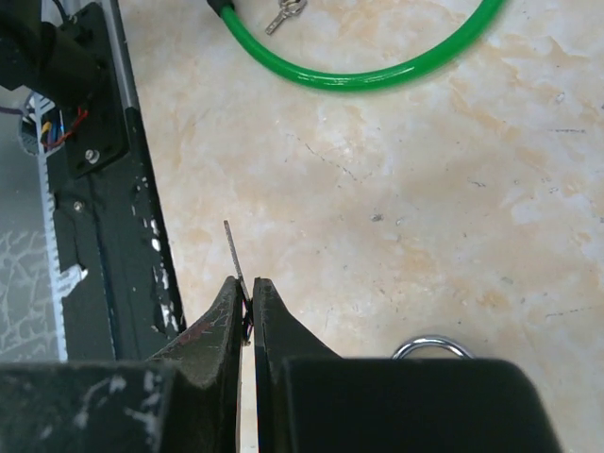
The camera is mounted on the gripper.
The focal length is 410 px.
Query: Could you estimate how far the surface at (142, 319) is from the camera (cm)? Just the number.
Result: 32.5
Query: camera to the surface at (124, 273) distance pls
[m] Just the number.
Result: 0.342
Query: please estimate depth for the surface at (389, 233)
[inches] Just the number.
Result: 10.9
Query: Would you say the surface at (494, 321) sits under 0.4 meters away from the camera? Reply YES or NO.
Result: YES
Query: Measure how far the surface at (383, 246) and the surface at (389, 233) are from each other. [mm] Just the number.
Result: 10
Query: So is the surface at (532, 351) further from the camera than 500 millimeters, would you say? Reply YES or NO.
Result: NO
